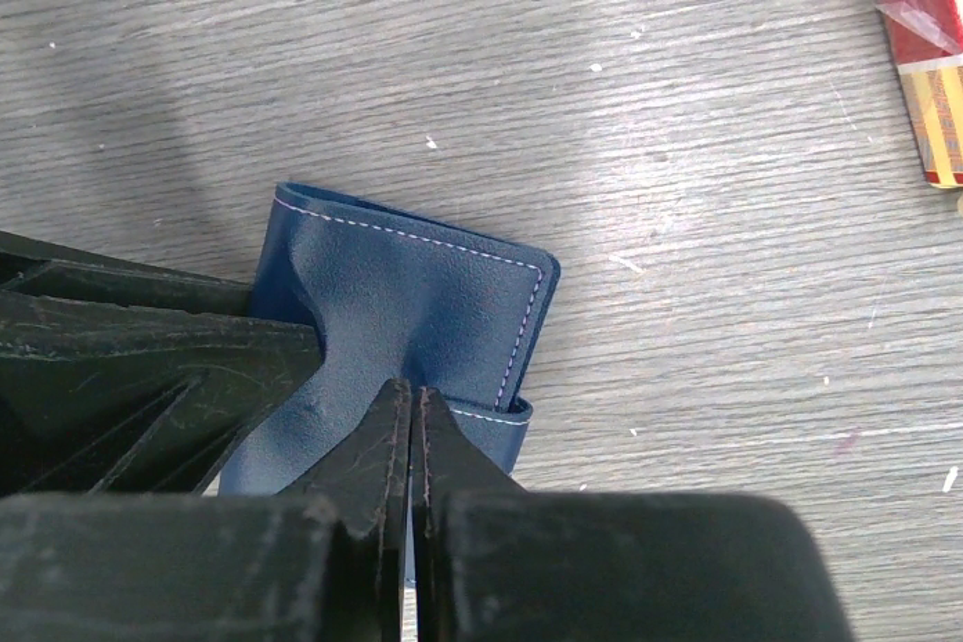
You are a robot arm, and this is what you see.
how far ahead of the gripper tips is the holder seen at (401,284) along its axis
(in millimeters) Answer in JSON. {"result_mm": 23}
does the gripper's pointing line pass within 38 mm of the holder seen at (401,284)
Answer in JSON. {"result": true}
